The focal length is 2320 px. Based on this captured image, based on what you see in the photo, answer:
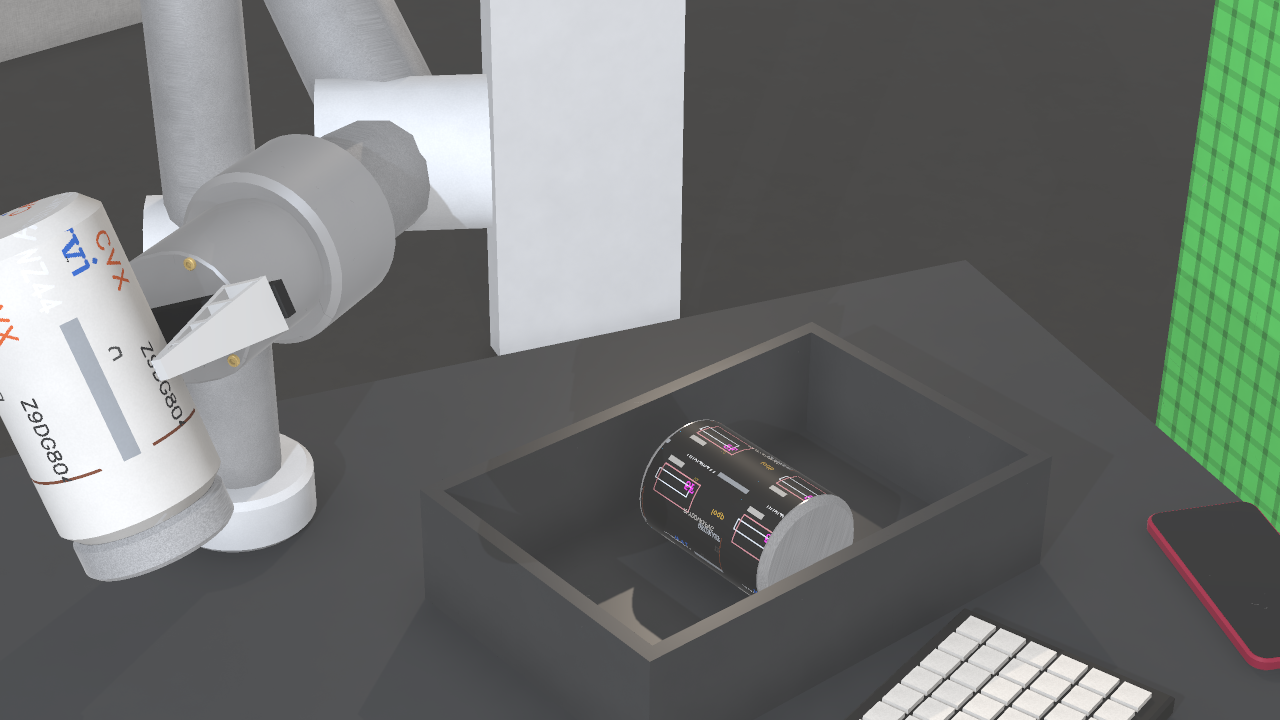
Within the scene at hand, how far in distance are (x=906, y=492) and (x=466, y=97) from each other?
1.740 feet

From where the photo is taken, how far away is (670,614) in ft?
4.322

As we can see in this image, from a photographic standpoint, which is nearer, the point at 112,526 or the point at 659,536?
the point at 112,526

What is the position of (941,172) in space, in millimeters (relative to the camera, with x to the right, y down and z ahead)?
(500, -311, 3858)

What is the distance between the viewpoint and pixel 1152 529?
138.7 cm

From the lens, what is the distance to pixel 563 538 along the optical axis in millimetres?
1377

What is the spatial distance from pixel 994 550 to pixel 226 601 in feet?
1.445

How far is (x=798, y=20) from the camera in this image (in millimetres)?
4422

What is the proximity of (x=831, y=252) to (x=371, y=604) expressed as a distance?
2.347 m

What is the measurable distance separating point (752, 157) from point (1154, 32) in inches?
37.70

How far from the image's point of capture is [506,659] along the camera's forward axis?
4.204ft

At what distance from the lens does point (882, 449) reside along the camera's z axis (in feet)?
4.701

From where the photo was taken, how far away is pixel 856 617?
1.267 metres

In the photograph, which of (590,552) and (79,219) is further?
(590,552)

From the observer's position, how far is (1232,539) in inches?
54.16

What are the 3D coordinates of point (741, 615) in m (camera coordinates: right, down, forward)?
(0.052, 0.132, 1.198)

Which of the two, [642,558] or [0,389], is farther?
[642,558]
